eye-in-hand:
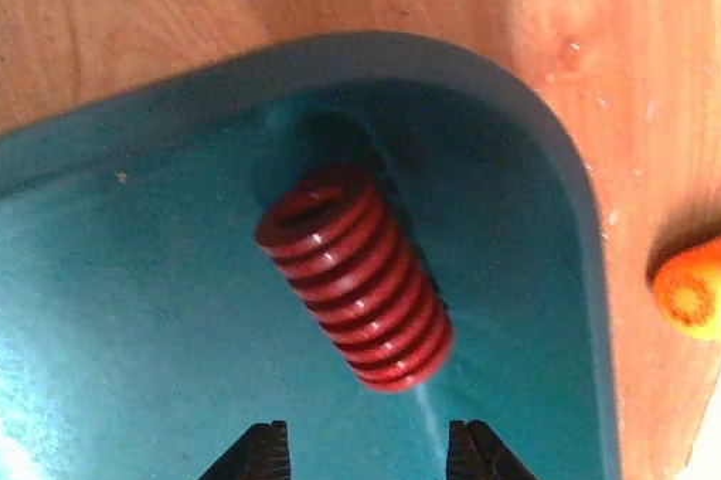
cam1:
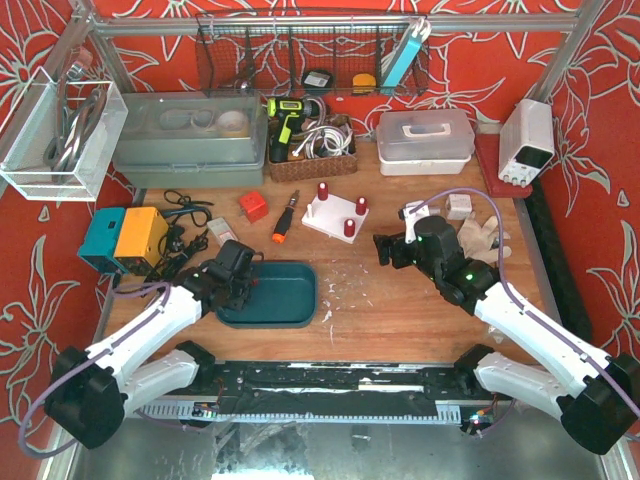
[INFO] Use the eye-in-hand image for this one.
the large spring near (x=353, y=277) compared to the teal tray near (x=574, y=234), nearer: The teal tray
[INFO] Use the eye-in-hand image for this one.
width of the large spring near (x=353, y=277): 29mm
